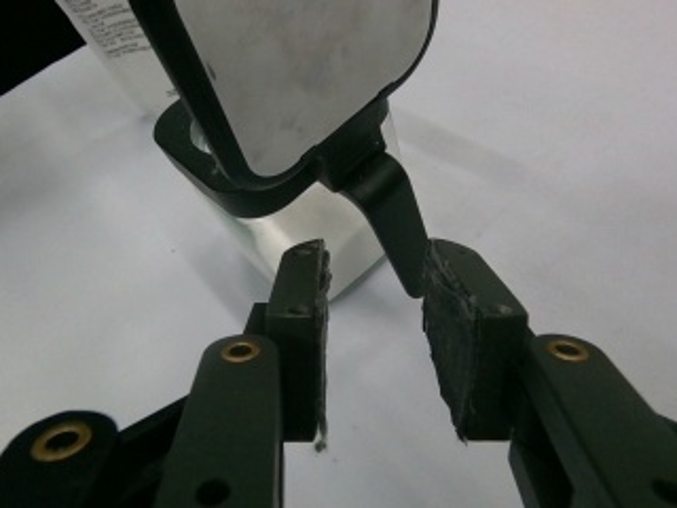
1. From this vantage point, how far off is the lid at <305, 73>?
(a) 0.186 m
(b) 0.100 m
b
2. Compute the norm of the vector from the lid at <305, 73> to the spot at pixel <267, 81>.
0.010 m
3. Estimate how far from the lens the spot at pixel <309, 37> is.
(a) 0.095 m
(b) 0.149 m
a
